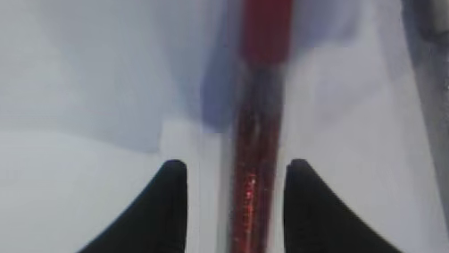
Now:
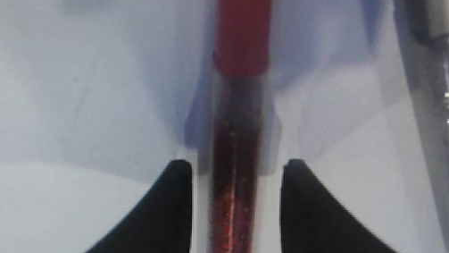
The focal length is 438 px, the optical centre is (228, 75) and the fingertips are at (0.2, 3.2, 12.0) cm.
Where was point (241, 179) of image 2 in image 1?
[262, 161]
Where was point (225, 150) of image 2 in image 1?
[247, 133]
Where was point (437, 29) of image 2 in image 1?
[441, 26]
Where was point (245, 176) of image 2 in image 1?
[266, 158]
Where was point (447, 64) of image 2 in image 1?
out of view
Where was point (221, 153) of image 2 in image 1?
[243, 135]
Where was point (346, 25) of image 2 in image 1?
[358, 19]
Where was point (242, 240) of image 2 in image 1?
[261, 221]
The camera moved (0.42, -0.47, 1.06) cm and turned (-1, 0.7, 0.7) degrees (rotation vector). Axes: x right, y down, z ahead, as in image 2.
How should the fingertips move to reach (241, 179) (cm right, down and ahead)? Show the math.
In image 1: (262, 161)
Lens distortion: small
Without the rotation = (262, 161) rotated by (1, -0.7, -0.7) degrees = (258, 153)
Parallax in y = 153 - 179 = -26 px
Pixels from centre = 153 - 75 = 78 px
Depth = (focal length × move down - pixels from centre × move ahead) / parallax = (438 × (-0.47) - 78 × 1.06) / (-26) = (-205.86 - 82.68) / (-26) = -288.54 / (-26) = 11.1 cm
Right of the camera = (x - centre x) × depth / focal length = (241 - 228) × 11.1 / 438 = 0.3 cm
Down from the camera = (y - centre y) × depth / focal length = (179 - 75) × 11.1 / 438 = 2.6 cm
From the fingertips = (right, down, depth) - fingertips = (0.3, 2.6, 11.1) - (0.2, 3.2, 12.0) = (0.1, -0.6, -0.9) cm
Between the fingers? yes
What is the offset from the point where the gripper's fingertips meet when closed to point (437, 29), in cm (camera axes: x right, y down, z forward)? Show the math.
In image 1: (441, 26)
Lens distortion: small
Without the rotation = (441, 26) rotated by (1, -0.7, -0.7) degrees = (434, 16)
Parallax in y = 16 - 29 = -13 px
Pixels from centre = 16 - 75 = -59 px
Depth = (focal length × move down - pixels from centre × move ahead) / parallax = (438 × (-0.47) - (-59) × 1.06) / (-13) = (-205.86 - (-62.54)) / (-13) = -143.32 / (-13) = 11.0 cm
Right of the camera = (x - centre x) × depth / focal length = (437 - 228) × 11.0 / 438 = 5.2 cm
Down from the camera = (y - centre y) × depth / focal length = (29 - 75) × 11.0 / 438 = -1.2 cm
From the fingertips = (right, down, depth) - fingertips = (5.2, -1.2, 11.0) - (0.2, 3.2, 12.0) = (5.0, -4.4, -1.0) cm
Between the fingers? no
